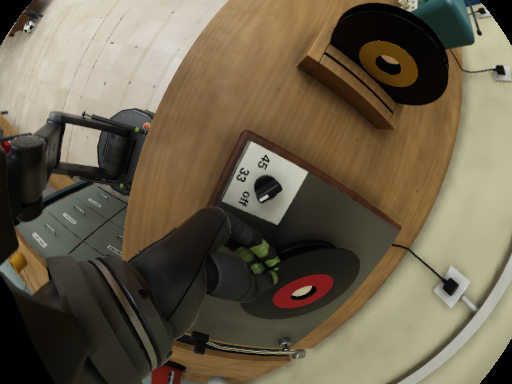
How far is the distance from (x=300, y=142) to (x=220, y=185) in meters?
0.15

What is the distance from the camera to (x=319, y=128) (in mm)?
261

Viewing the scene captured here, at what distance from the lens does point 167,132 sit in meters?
0.24

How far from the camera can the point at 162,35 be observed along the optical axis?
0.79 metres

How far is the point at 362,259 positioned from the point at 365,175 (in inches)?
6.13

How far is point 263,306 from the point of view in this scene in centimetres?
21.2

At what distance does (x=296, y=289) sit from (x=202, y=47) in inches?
14.74

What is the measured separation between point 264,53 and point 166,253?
0.943 ft

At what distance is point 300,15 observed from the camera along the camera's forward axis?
193mm

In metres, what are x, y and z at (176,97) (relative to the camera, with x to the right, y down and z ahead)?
(-0.120, -0.143, 0.224)

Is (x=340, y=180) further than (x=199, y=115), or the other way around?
(x=340, y=180)

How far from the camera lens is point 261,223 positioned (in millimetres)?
201

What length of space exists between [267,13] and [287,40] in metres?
0.07

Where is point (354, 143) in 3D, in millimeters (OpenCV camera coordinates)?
(175, -86, 274)

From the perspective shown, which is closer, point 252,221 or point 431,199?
point 252,221

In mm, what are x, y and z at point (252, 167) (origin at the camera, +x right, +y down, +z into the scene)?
(-4, -25, 181)

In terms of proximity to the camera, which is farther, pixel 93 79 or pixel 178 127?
pixel 93 79

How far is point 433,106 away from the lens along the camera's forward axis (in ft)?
0.85

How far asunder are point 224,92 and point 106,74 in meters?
1.46

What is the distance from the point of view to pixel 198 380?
0.62 meters

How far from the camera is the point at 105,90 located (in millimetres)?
844

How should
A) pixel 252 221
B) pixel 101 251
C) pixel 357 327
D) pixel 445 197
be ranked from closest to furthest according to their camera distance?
pixel 252 221 → pixel 445 197 → pixel 357 327 → pixel 101 251

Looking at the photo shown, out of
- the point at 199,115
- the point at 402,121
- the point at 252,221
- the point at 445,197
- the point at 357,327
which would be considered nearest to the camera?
the point at 252,221
